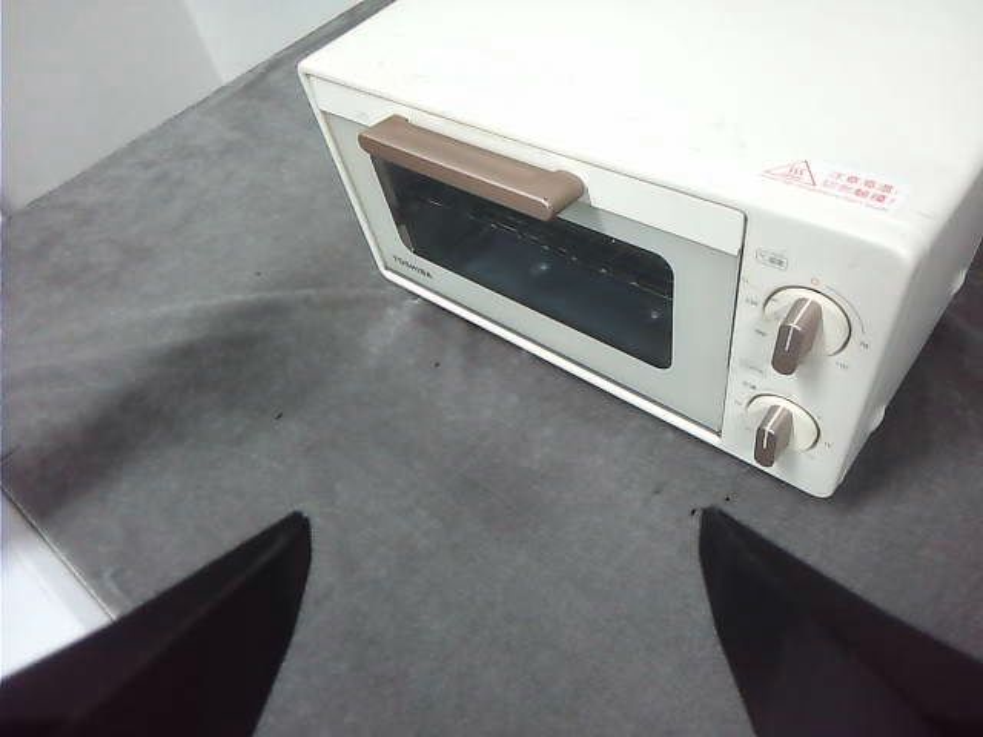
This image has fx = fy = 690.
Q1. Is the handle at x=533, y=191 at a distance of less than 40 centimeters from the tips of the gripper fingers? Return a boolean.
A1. True

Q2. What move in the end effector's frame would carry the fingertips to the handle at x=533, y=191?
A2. 1.4 centimeters to the right, 3.1 centimeters up, 23.3 centimeters forward

